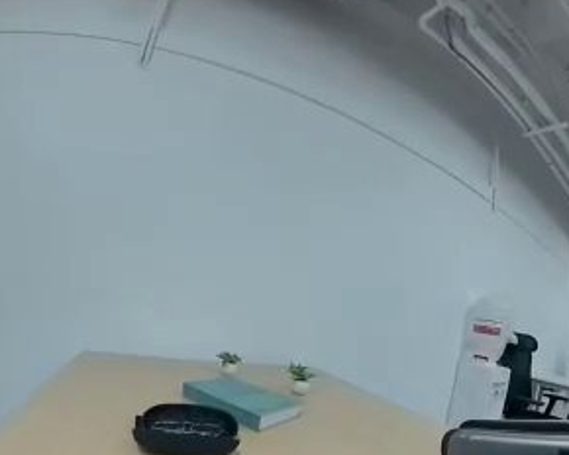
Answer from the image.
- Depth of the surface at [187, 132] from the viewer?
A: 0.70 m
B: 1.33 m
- B
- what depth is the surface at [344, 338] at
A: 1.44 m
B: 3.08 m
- A
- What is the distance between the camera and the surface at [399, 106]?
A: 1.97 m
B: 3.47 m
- A
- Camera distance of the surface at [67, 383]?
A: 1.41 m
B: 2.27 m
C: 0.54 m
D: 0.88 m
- C
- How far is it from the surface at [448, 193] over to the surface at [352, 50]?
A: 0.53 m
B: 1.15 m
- B
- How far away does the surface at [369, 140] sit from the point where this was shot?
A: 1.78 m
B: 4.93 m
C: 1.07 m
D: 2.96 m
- A
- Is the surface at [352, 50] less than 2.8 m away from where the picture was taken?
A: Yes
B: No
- A
